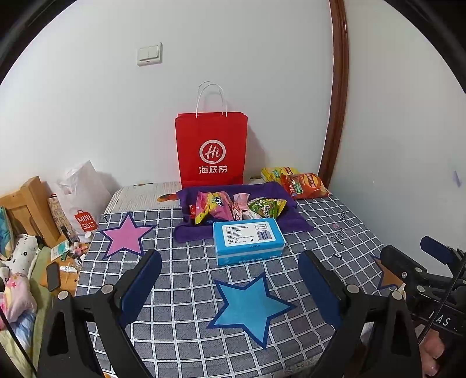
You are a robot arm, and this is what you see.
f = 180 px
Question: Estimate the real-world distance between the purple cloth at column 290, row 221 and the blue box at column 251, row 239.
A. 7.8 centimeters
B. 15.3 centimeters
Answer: B

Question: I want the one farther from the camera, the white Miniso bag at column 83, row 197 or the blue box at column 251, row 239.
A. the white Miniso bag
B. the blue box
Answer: A

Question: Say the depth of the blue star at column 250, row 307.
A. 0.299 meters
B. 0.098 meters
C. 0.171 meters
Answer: A

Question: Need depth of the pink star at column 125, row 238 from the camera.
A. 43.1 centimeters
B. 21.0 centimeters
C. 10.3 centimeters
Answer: A

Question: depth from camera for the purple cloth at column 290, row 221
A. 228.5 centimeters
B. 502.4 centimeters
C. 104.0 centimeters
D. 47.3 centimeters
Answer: D

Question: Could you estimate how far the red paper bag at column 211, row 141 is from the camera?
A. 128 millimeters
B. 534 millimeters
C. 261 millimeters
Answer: B

